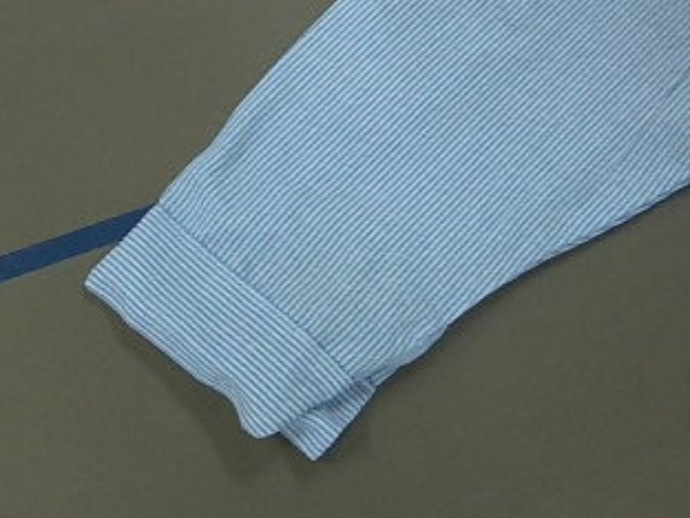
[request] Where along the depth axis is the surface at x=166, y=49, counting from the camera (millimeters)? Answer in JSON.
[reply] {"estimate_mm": 425}
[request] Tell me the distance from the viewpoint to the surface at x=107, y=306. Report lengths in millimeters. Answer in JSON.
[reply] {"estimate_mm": 404}
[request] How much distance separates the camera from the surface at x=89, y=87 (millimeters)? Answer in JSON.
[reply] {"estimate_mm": 416}
